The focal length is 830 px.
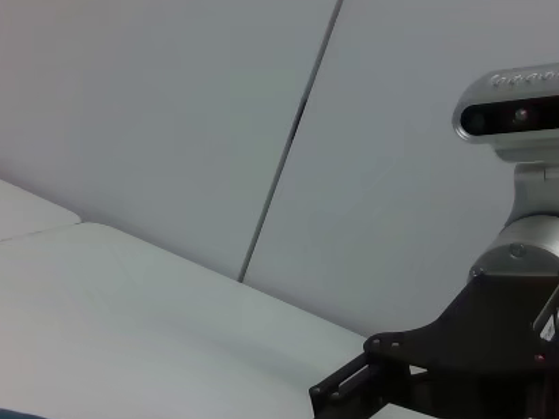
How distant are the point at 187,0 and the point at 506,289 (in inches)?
22.33

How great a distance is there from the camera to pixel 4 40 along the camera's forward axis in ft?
3.103

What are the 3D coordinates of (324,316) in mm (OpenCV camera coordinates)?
(48, 115, 897)

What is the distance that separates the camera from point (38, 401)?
19.79 inches

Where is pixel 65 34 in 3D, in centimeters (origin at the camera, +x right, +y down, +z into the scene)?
(-24.0, -19.7, 92.7)

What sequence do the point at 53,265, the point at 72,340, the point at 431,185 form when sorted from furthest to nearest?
1. the point at 431,185
2. the point at 53,265
3. the point at 72,340

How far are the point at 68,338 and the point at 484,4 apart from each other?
50.5cm

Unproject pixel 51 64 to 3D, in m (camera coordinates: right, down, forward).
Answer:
(-0.260, -0.166, 0.936)

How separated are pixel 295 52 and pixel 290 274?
0.237 meters

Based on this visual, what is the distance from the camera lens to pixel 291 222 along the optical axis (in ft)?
2.937

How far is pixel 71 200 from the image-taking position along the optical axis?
95.2 cm

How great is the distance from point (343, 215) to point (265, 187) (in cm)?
8.9

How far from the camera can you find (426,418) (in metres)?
0.716

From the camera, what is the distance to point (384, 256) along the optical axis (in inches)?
34.54

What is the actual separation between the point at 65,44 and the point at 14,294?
1.241 ft

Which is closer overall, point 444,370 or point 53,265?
point 444,370

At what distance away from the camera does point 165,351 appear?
0.650 m

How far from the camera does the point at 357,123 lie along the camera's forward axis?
2.838 feet

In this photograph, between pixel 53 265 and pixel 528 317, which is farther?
pixel 53 265

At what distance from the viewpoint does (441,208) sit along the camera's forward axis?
0.858 m

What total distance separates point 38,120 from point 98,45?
11.4 centimetres

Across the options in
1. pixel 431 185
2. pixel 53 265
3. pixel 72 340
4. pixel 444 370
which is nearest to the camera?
pixel 444 370

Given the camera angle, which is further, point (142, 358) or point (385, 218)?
point (385, 218)
